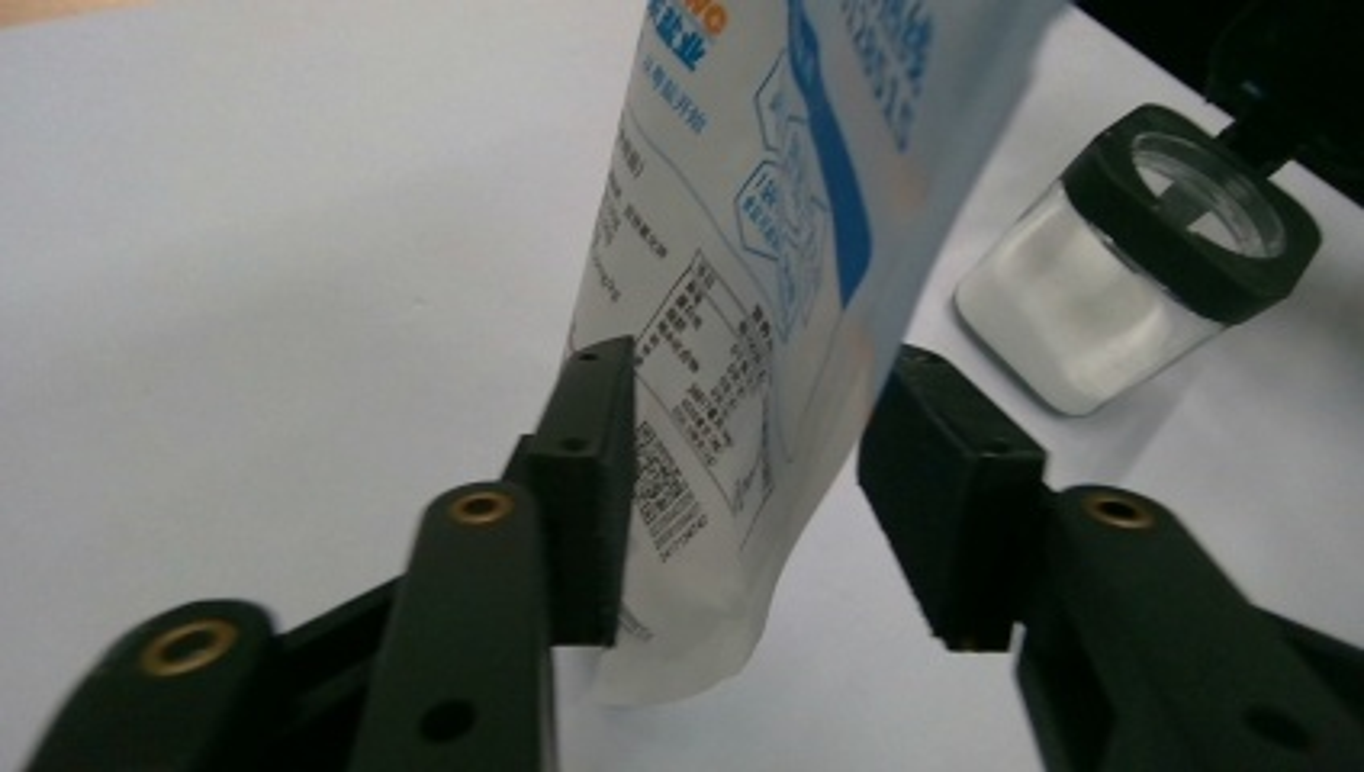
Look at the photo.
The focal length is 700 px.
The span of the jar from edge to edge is seven centimetres.
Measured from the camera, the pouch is eight centimetres away.
